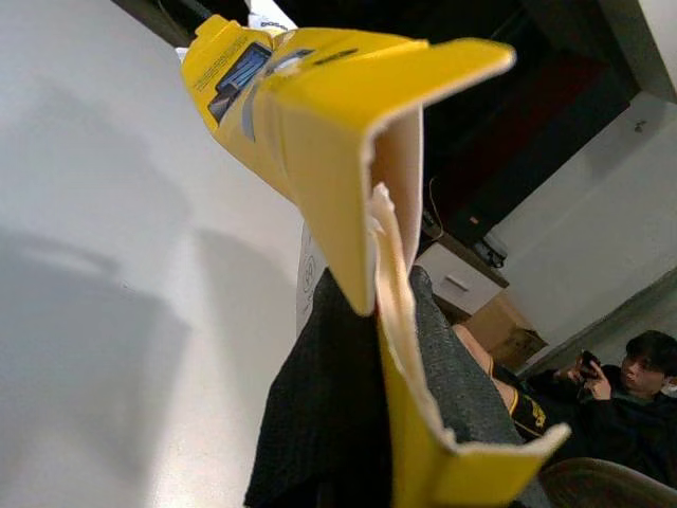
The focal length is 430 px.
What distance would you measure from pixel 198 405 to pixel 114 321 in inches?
2.40

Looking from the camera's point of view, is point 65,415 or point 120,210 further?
point 120,210

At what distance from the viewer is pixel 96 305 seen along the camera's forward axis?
8.50 inches

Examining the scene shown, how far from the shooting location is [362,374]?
0.066 metres

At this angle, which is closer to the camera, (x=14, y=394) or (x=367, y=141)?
(x=367, y=141)

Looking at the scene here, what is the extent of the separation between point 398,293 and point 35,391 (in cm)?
17.2

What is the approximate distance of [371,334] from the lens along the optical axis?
0.068 metres

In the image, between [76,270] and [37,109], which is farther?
[37,109]

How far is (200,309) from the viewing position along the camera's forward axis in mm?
265

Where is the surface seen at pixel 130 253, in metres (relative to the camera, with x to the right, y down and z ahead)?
(-0.126, 0.003, 0.258)

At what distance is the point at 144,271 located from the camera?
0.255 metres

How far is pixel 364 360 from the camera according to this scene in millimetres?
67

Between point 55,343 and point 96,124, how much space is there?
0.211 meters

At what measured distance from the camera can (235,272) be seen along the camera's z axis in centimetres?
31.7

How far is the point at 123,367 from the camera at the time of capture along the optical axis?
0.203 metres

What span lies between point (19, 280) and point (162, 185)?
0.155 m

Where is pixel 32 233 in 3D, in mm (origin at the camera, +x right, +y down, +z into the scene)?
(-154, -8, 214)
